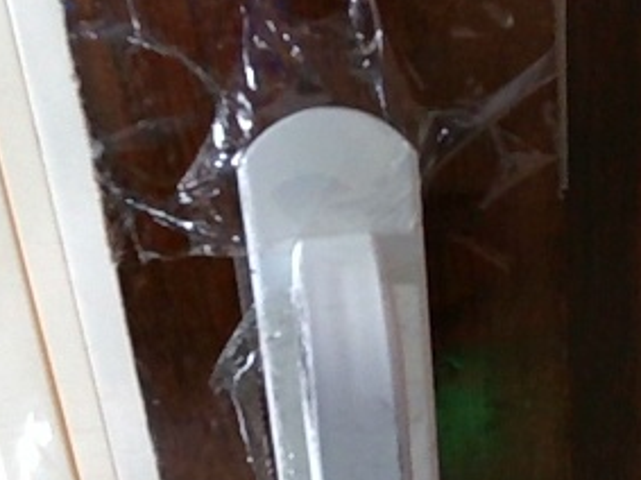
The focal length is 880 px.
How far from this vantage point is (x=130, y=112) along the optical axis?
0.483 feet

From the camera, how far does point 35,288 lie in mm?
271

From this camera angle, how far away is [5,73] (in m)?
0.250

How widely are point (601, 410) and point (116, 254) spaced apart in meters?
0.188

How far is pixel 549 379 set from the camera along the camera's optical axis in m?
0.164

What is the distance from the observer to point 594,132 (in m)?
0.251

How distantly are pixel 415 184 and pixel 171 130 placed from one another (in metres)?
0.041

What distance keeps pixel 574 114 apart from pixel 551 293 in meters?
0.107

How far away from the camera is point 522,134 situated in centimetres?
14.8

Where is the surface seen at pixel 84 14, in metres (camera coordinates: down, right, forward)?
(-0.035, -0.036, 0.142)

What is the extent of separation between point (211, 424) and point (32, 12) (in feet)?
0.444

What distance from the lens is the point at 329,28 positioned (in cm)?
14.2

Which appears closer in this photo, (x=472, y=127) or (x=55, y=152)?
(x=472, y=127)

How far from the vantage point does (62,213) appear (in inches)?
10.37

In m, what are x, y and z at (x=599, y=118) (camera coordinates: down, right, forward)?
(-0.036, 0.082, 0.250)

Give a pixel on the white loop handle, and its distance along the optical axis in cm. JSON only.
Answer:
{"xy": [349, 363], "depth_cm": 13.0}

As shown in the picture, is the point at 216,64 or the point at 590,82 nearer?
the point at 216,64

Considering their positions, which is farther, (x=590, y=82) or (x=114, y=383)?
(x=114, y=383)
